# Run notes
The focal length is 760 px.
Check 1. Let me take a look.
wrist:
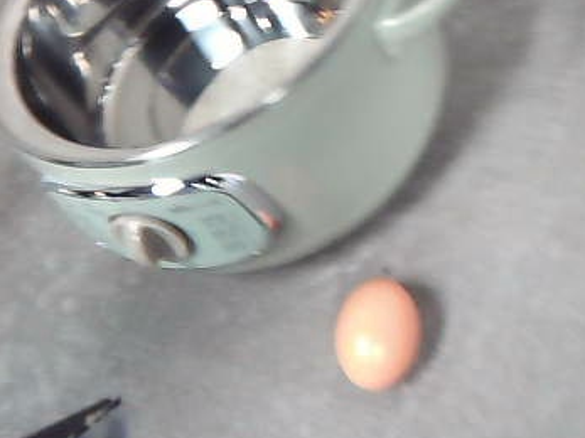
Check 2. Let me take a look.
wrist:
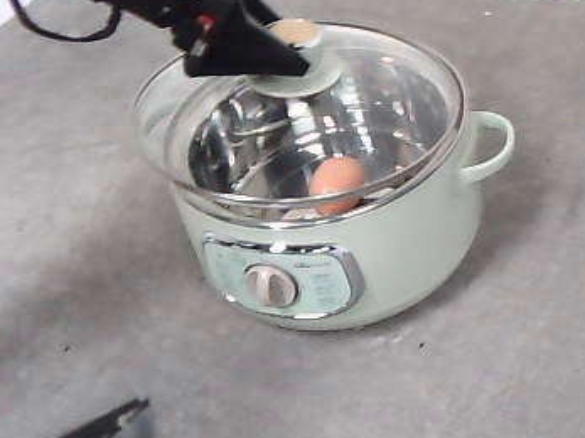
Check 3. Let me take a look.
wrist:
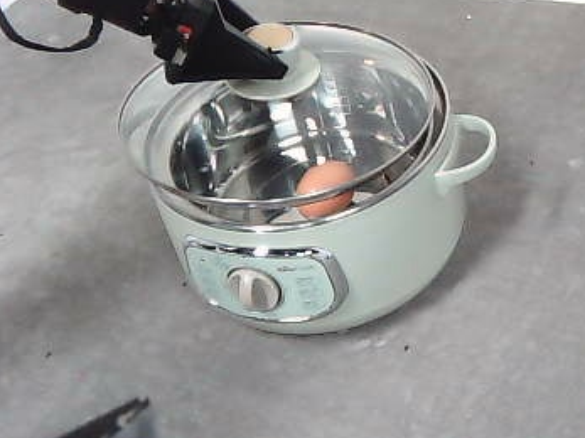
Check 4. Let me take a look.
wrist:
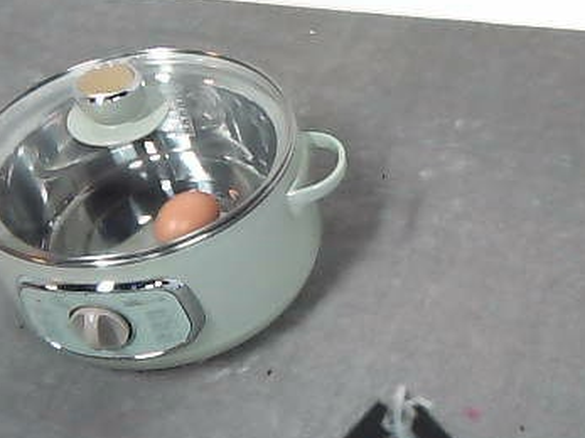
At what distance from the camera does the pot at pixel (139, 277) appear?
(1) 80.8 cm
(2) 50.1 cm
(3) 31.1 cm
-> (2) 50.1 cm
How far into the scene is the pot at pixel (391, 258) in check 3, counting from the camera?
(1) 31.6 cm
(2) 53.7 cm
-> (2) 53.7 cm
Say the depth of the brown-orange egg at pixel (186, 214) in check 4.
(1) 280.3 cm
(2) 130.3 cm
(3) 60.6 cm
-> (3) 60.6 cm
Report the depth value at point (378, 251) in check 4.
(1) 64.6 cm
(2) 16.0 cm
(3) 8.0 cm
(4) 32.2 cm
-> (1) 64.6 cm
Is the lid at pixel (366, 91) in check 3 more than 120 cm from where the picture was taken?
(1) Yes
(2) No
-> (2) No
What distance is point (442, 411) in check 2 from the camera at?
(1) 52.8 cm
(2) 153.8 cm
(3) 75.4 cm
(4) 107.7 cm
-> (1) 52.8 cm
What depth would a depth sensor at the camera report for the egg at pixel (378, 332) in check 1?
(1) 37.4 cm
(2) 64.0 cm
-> (1) 37.4 cm
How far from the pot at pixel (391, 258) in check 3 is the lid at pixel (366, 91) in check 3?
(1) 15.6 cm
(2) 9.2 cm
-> (1) 15.6 cm
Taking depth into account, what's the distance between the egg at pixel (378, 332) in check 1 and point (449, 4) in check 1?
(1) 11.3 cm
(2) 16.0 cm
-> (2) 16.0 cm
